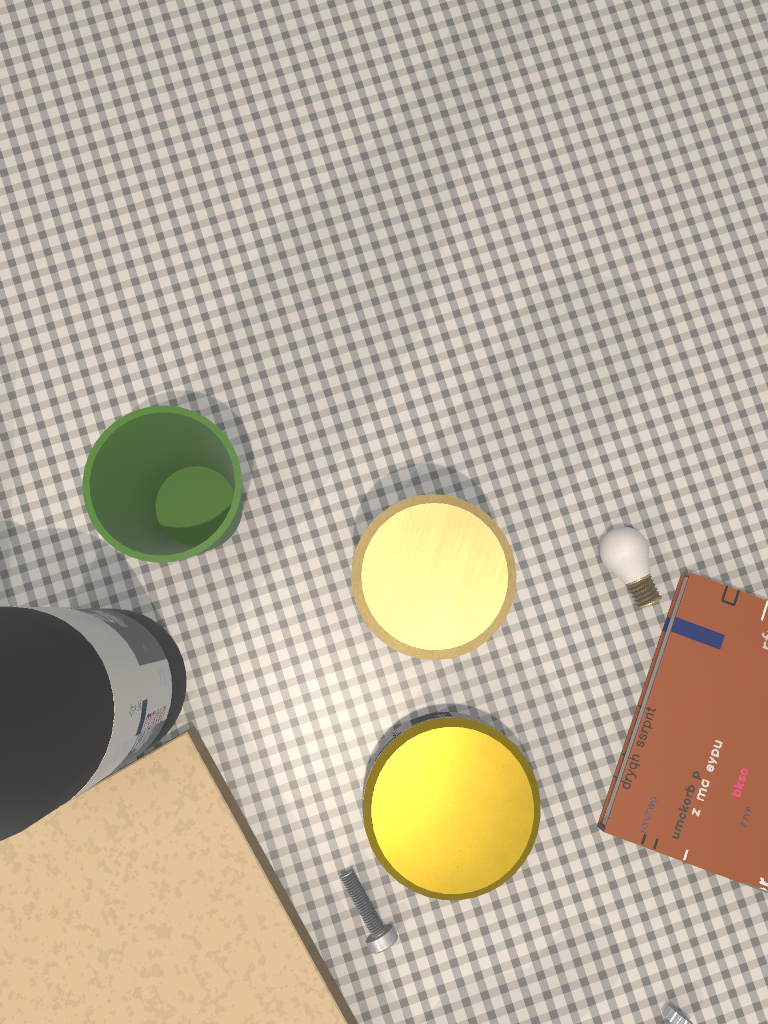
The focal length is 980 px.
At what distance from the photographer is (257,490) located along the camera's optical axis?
51.1cm

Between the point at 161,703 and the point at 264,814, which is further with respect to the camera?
the point at 264,814

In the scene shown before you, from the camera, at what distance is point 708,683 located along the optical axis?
19.40 inches

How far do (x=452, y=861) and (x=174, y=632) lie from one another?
0.178 metres

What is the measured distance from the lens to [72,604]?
1.647ft

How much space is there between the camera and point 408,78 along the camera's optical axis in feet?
1.759

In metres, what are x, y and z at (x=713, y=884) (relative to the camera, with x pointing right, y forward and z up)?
(0.167, 0.497, -0.189)

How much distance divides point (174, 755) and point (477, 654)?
0.159 metres

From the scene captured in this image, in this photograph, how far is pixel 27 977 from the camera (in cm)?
46.0

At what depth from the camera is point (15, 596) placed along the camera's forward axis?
0.502m

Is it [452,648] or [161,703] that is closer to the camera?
[452,648]

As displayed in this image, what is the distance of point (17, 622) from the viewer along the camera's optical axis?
0.314 m

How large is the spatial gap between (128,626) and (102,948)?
6.26 inches

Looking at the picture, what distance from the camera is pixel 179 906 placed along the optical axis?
465 millimetres

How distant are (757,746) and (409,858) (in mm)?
183

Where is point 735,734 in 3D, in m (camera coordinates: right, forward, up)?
(0.176, 0.490, -0.111)

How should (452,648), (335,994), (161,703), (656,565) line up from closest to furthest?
(452,648)
(161,703)
(335,994)
(656,565)
